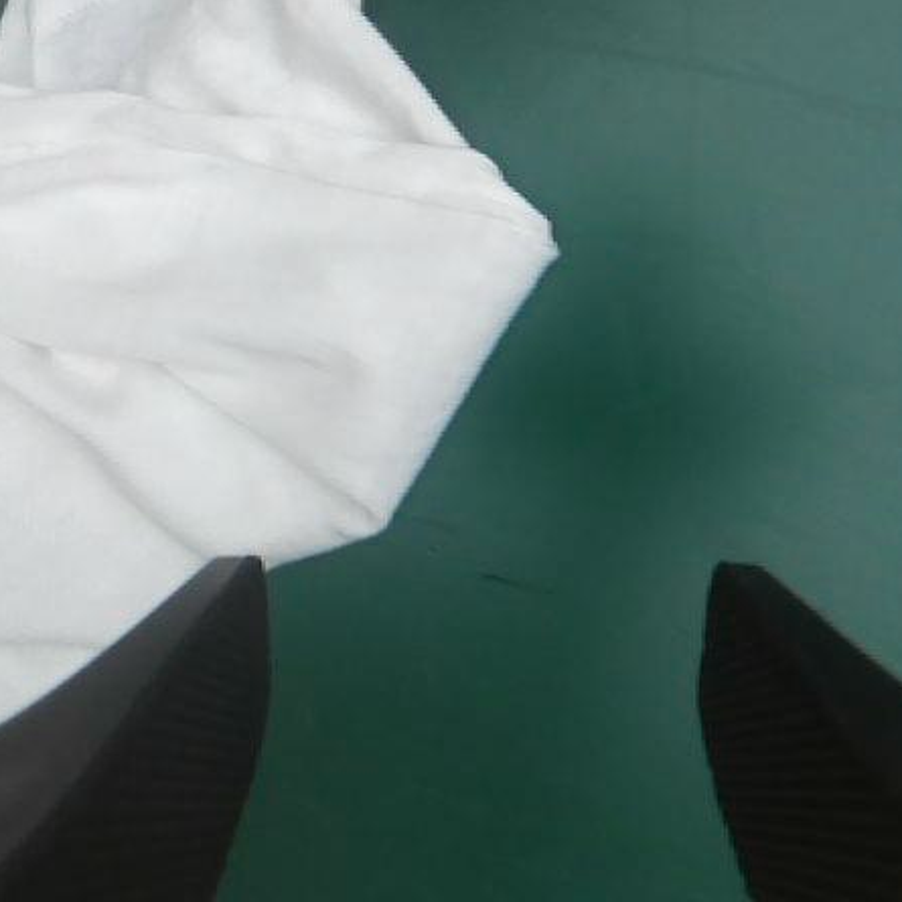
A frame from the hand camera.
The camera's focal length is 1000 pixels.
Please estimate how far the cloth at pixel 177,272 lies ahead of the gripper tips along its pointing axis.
Approx. 10.5cm.

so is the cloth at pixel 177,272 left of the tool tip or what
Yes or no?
Yes.

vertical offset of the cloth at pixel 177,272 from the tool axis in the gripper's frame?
I'd say 1.7cm up.

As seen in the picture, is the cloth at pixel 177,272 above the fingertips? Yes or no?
Yes.

